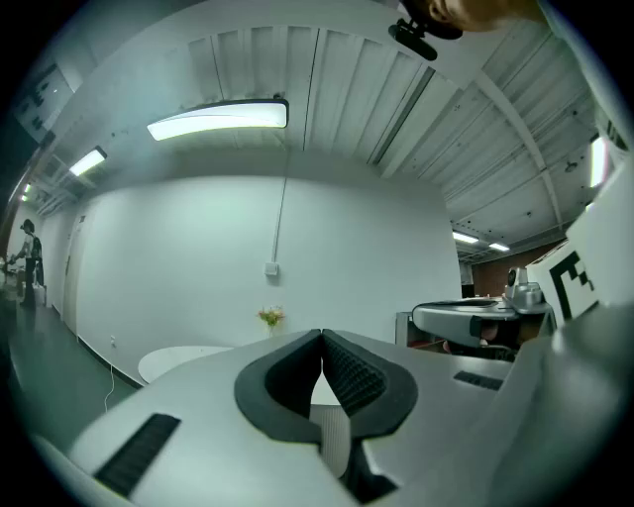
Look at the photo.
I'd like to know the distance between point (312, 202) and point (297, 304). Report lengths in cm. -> Approx. 83.8 cm
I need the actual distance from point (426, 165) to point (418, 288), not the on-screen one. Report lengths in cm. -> Approx. 140.9 cm
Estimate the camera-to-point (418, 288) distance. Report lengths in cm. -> Approx. 123.2 cm
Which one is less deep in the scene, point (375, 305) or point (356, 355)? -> Point (356, 355)
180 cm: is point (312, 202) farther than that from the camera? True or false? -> False
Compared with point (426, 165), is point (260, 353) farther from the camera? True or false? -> False
